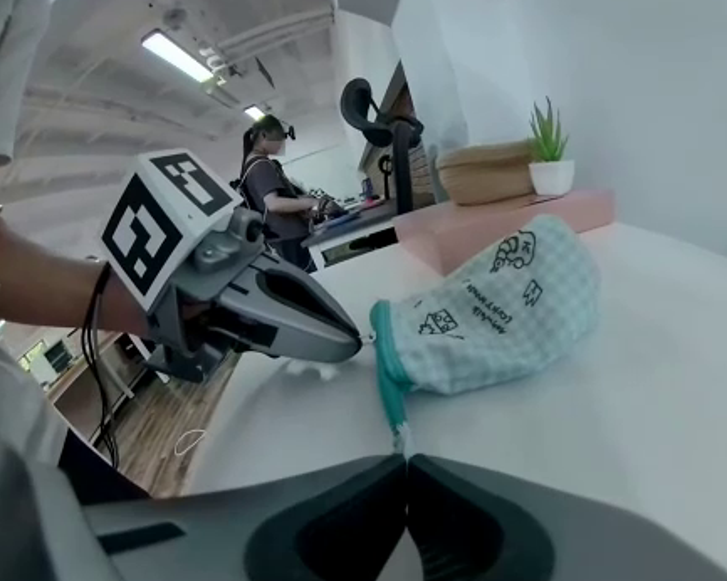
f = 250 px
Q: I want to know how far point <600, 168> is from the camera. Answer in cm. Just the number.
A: 35.9
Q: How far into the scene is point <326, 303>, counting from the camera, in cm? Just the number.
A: 20.9
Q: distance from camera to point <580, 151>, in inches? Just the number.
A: 15.6
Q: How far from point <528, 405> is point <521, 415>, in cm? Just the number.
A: 0.8
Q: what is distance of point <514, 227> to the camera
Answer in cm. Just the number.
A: 28.4
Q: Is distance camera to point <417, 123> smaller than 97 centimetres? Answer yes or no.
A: yes
